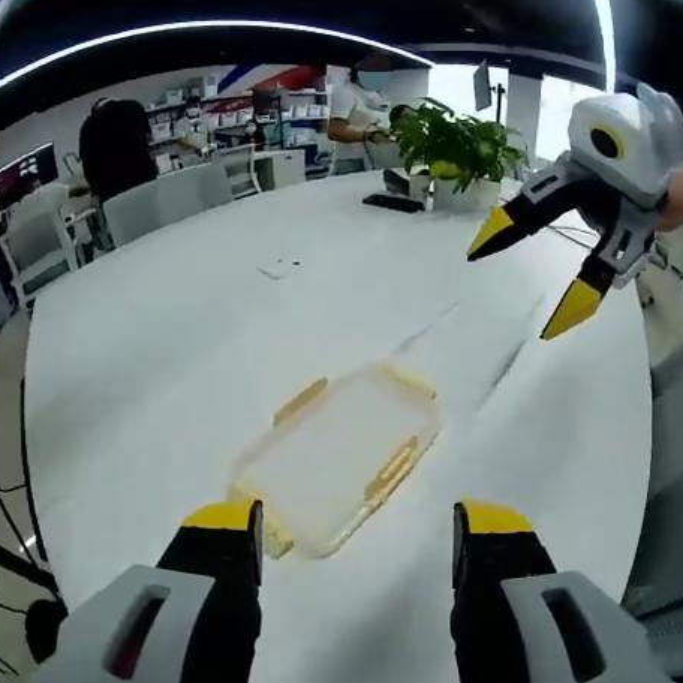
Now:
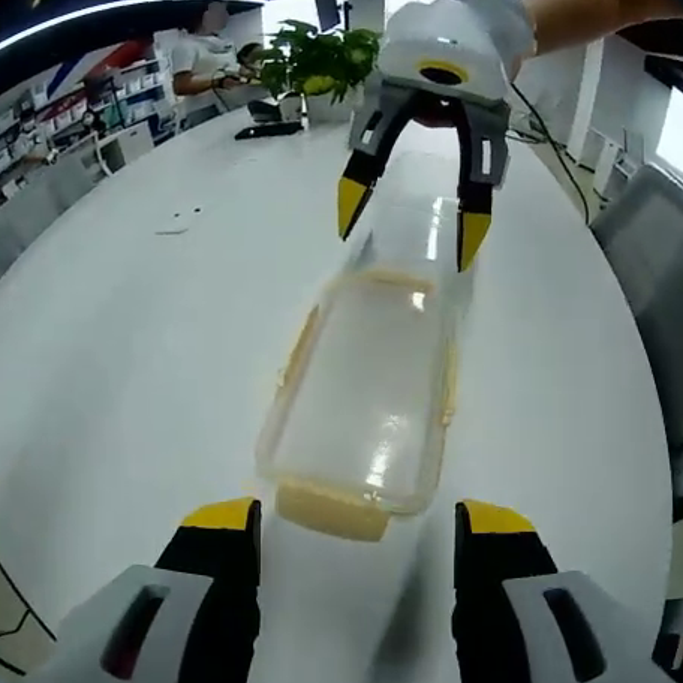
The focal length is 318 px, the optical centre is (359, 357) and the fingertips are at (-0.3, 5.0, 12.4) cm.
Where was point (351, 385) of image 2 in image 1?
[323, 448]
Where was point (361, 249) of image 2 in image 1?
[402, 343]
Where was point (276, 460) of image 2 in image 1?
[238, 483]
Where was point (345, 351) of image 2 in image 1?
[335, 421]
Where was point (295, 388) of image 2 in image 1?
[282, 434]
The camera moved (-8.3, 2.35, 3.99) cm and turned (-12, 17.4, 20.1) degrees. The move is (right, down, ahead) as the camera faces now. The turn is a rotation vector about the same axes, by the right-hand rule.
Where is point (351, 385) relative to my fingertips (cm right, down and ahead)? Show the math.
Same point in image 1: (323, 448)
Lens distortion: small
With the camera's turn undone = (323, 448) rotated by (12, -17.4, -20.1) degrees = (248, 408)
Disparity in x = 248 - 351 = -103 px
Pixels from centre = 248 - 359 = -111 px
Depth = (focal length * move right - pixels from centre * move ahead) / disparity = (318 * (-8.3) - (-111) * 3.99) / (-103) = (-2639.4 - (-442.89)) / (-103) = -2196.51 / (-103) = 21.3 cm
Right of the camera = (x - centre x) * depth / focal length = (351 - 359) * 21.3 / 318 = -0.5 cm
Down from the camera = (y - centre y) * depth / focal length = (385 - 357) * 21.3 / 318 = 1.9 cm
Offset = (right, down, depth) - fingertips = (-0.5, 1.9, 21.3) - (-0.3, 5.0, 12.4) = (-0.2, -3.1, 8.9) cm
Between the fingers? no
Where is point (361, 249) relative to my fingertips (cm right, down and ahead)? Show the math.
Same point in image 1: (402, 343)
Lens distortion: small
With the camera's turn undone = (402, 343) rotated by (12, -17.4, -20.1) degrees = (286, 278)
Disparity in x = 286 - 361 = -75 px
Pixels from centre = 286 - 359 = -73 px
Depth = (focal length * move right - pixels from centre * move ahead) / disparity = (318 * (-8.3) - (-73) * 3.99) / (-75) = (-2639.4 - (-291.27)) / (-75) = -2348.13 / (-75) = 31.3 cm
Right of the camera ≈ 0.3 cm
Down from the camera ≈ -11.1 cm
Offset = (right, down, depth) - fingertips = (0.3, -11.1, 31.3) - (-0.3, 5.0, 12.4) = (0.6, -16.1, 18.9) cm
Between the fingers? no
